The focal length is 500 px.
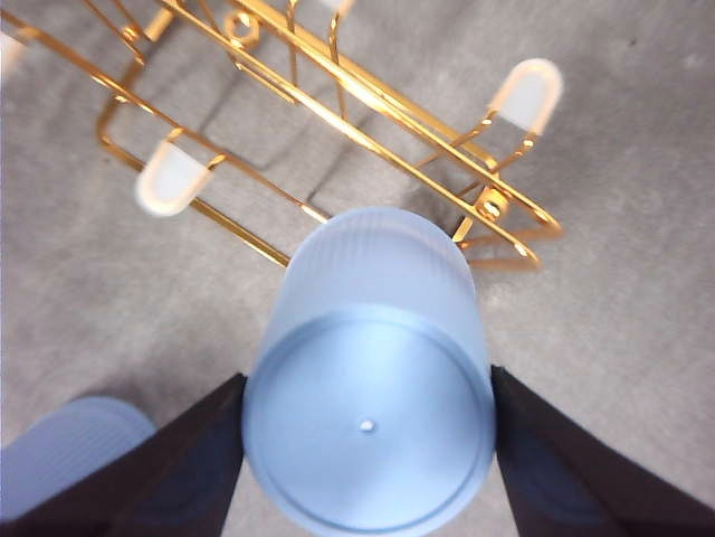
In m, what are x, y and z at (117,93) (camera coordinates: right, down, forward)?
(-0.139, -0.097, 0.284)

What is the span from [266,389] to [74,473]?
20.2cm

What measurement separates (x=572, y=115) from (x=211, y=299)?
0.255 meters

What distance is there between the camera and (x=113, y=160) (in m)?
0.316

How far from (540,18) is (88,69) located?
26.2 cm

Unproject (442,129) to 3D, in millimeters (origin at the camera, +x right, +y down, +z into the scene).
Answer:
(48, -86, 316)

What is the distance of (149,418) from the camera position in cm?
32.0

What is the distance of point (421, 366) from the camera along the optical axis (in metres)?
0.106

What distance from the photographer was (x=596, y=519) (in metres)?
0.073

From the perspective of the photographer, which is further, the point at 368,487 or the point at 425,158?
the point at 425,158

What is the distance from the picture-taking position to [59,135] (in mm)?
315

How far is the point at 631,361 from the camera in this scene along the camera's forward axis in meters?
0.323

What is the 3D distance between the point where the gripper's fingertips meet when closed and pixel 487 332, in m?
0.213

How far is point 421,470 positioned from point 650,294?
27.1cm

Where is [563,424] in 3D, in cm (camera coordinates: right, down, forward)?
(3.6, 2.9, 9.4)

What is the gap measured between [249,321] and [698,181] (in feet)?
0.977

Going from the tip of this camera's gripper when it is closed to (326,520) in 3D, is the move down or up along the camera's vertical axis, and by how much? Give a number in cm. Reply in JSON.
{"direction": "down", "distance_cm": 2.7}

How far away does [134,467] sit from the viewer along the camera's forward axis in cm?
8.1

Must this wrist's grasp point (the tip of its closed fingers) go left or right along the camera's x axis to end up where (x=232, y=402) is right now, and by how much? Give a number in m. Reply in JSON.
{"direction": "left", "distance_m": 0.029}

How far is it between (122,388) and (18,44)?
0.703 ft

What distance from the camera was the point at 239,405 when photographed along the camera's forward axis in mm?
110

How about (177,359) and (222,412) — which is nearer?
(222,412)

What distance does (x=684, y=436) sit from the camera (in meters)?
0.325

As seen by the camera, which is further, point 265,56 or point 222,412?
point 265,56

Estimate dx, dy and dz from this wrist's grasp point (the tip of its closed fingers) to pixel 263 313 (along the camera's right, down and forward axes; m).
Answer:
(-0.067, 0.000, 0.196)
